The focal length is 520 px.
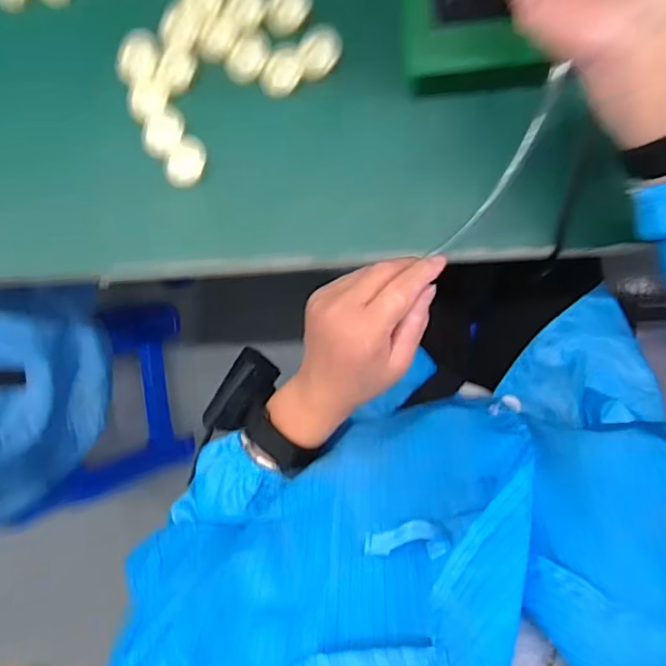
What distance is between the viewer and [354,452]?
13.69 inches

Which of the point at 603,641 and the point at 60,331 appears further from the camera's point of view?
the point at 60,331

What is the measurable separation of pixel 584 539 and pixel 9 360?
697 millimetres

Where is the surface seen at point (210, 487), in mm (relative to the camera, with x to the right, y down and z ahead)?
(-92, 117, 395)

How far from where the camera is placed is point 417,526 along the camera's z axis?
0.896ft

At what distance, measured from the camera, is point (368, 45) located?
39.8 cm

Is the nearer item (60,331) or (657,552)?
(657,552)

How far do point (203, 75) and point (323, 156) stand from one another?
0.386 feet

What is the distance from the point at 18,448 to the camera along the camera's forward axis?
0.688 m

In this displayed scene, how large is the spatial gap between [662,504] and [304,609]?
0.187 meters

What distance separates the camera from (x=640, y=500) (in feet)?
0.878

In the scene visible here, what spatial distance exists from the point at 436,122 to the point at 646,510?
0.301m

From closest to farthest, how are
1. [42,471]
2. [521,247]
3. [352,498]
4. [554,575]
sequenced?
[554,575] < [352,498] < [521,247] < [42,471]

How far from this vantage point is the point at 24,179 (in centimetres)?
53.5

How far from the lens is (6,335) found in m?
0.682

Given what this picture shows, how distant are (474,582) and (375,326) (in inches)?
6.36

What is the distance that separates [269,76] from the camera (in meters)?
0.413

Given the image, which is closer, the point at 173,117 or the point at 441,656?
the point at 441,656

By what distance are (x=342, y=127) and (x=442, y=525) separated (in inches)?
11.95

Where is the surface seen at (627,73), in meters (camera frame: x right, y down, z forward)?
(0.151, -0.133, 0.262)

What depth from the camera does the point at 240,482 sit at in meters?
0.388

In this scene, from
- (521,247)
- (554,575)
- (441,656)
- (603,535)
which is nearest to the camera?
(441,656)

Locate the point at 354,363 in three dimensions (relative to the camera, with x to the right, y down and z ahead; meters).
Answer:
(0.015, 0.020, 0.341)
